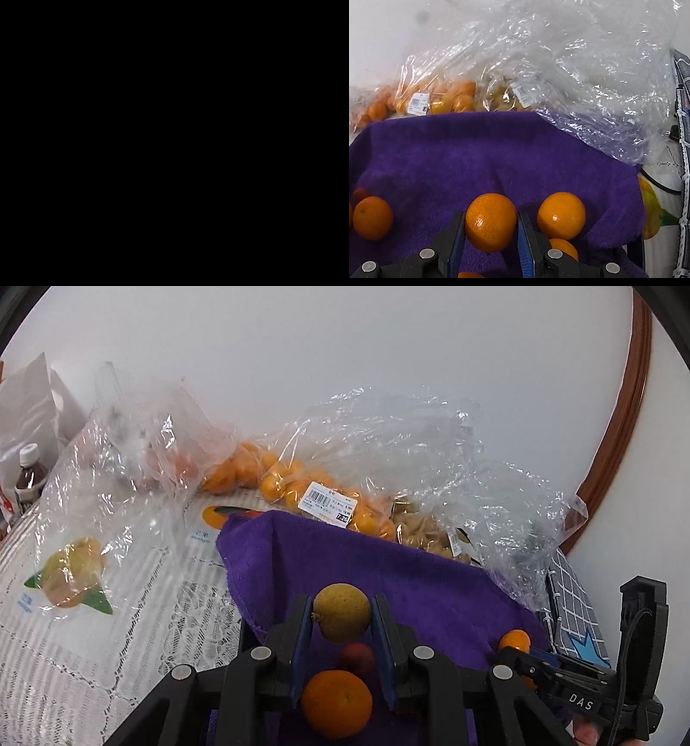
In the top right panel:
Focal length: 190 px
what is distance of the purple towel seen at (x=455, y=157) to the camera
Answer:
20.2 centimeters
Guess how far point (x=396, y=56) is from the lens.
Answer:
34.2 centimeters
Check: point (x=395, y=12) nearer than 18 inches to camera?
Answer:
yes
